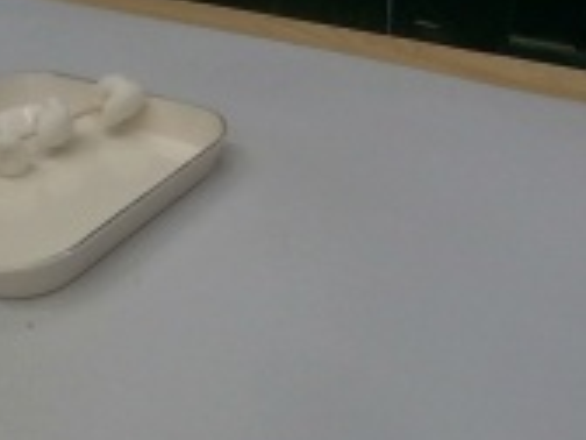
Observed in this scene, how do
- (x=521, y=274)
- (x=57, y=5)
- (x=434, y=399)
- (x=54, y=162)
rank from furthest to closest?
(x=57, y=5) → (x=54, y=162) → (x=521, y=274) → (x=434, y=399)

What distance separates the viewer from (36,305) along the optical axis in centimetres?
26.4

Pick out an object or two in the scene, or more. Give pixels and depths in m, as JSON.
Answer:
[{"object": "shallow white tray", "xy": [137, 204], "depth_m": 0.291}]

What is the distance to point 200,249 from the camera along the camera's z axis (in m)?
0.297

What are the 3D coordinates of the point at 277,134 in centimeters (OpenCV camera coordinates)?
(-0.9, -4.2, 38.4)

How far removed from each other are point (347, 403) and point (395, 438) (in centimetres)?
1.9

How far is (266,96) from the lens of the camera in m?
0.423

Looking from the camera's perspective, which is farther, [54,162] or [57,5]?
[57,5]

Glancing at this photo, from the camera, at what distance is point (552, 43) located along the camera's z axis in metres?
1.802

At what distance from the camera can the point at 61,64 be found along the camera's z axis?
46.5cm

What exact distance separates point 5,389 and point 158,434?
0.179 feet

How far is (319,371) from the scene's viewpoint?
0.240m

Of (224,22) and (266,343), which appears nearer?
(266,343)

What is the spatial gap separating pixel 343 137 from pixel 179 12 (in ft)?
0.956

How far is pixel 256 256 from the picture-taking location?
294mm

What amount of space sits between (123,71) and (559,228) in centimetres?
26.5

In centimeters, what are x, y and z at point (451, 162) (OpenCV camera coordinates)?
(7.0, -2.5, 36.0)

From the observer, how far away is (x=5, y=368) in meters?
0.237
